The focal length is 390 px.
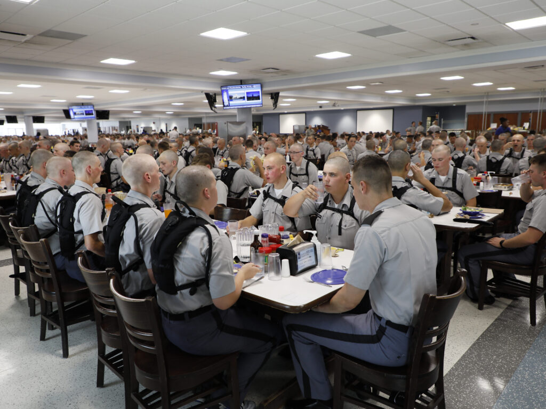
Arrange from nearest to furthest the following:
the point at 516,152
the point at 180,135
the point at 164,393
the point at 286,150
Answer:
the point at 164,393, the point at 516,152, the point at 286,150, the point at 180,135

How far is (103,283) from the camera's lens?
2.11 m

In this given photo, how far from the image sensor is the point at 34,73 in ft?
27.5

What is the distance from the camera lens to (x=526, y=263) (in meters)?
3.17

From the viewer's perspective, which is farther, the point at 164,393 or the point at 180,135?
the point at 180,135

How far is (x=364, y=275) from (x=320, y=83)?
9439 millimetres

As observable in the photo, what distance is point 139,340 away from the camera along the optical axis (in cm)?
190

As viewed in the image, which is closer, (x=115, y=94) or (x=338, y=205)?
(x=338, y=205)

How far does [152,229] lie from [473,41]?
7.11 m

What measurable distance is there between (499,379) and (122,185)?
566cm

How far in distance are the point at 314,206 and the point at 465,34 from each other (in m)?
5.10

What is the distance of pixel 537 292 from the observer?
3262 mm

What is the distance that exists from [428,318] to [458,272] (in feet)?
1.18

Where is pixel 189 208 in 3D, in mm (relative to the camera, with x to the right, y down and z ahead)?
(-420, 20, 1930)

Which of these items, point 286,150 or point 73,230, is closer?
point 73,230

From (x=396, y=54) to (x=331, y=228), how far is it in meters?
6.37

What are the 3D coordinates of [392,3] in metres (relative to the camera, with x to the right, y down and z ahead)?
(1.47, -2.47, 4.74)

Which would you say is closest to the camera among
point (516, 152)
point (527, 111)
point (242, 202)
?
point (242, 202)

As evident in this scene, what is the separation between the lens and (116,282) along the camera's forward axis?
188 cm

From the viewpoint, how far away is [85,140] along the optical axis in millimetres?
17781

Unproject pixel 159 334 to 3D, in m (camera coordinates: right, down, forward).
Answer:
(-0.50, 0.57, 1.70)

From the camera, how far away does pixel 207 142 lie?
9500 mm

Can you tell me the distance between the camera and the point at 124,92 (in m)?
14.7
